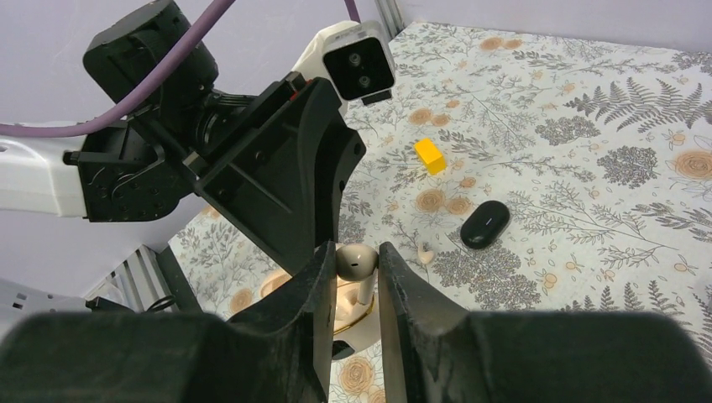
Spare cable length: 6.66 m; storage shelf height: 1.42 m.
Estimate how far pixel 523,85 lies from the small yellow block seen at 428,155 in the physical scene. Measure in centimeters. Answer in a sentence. The small yellow block seen at 428,155 and pixel 523,85 are 19.8 centimetres apart.
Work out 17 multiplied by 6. 17 multiplied by 6 is 102.
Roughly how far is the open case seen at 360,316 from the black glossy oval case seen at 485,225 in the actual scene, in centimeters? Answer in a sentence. The estimated distance from the black glossy oval case seen at 485,225 to the open case seen at 360,316 is 28.9 centimetres.
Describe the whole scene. A gripper holds a small pale object over a white case on a table with a botanical-patterned cover, while a second robot arm with a black gripper reaches in from the left. A yellow block and a glossy black oval object also lie on the table. The walls behind are pale lilac.
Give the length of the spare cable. 6.66 m
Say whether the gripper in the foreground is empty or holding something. Holding something
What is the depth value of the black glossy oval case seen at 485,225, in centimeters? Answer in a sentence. The black glossy oval case seen at 485,225 sits 41.2 centimetres from the camera.
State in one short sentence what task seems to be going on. A robot seems to be putting an earbud into its case or taking it out.
